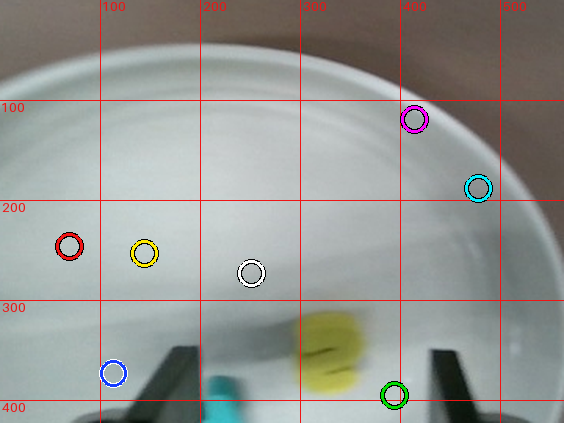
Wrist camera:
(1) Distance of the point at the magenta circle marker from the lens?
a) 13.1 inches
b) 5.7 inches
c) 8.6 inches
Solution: b
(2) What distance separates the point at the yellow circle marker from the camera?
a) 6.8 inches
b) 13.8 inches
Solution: a
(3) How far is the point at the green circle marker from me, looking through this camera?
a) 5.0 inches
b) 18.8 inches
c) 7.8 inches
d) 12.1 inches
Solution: c
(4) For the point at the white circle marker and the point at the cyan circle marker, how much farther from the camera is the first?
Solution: 1.0 inches
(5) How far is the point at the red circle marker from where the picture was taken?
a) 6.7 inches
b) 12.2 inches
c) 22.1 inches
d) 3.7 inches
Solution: a
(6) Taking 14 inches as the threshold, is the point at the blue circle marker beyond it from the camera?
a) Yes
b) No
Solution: b
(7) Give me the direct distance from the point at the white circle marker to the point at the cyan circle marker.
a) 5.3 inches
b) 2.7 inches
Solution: b
